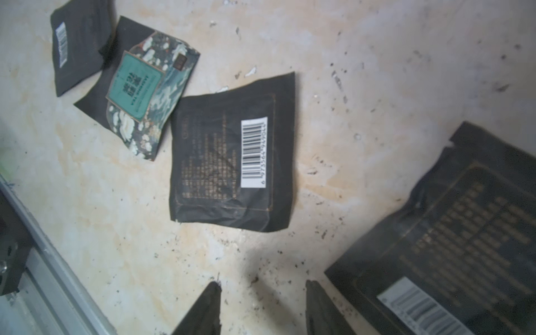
[request] What is the lateral distance, with direction, from the gripper tips to the black sachet @ 450,232?
[reply] 0.074 m to the right
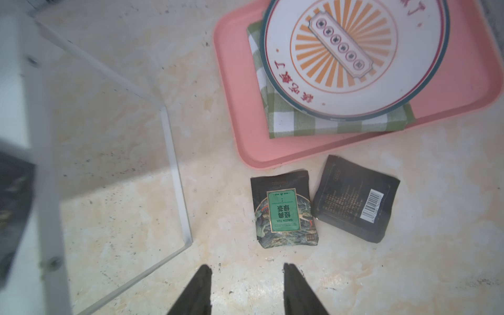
[request] What is the lateral distance, with direction, from the gripper tips to the pink tray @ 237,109?
[reply] 0.017 m to the left
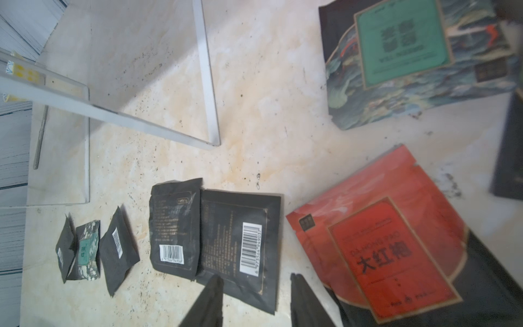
[request] What is the lateral distance, with direction, from the gripper tips to the red tea bag @ 382,240?
[reply] 0.065 m to the right
